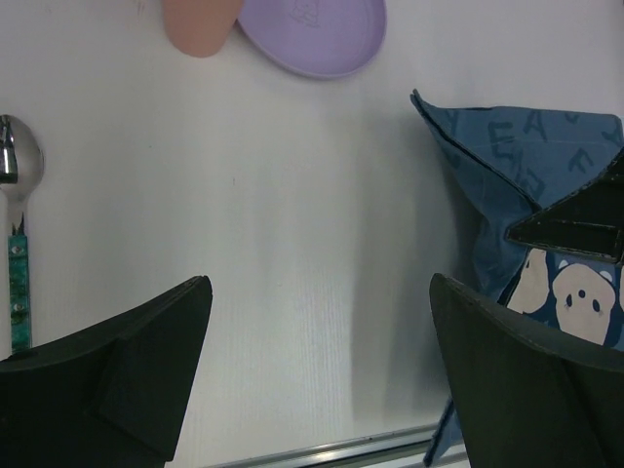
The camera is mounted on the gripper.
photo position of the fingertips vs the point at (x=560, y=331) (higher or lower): higher
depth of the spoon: 319 millimetres
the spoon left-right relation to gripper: left
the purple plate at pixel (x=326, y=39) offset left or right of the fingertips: 6 millimetres to the right
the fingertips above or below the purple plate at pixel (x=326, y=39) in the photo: below
